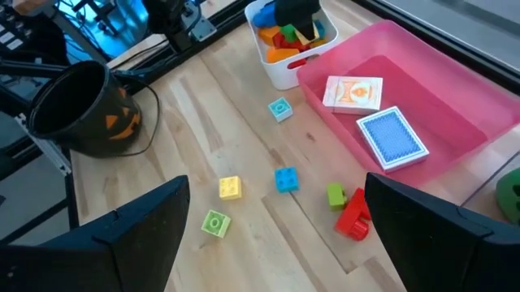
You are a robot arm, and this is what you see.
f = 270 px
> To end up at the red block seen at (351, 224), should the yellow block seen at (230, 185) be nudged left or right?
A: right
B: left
A
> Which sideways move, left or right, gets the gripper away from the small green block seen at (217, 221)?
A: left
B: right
B
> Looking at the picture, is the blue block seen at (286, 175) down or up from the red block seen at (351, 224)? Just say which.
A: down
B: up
B
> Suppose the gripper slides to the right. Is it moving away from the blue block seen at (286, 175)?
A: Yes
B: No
B
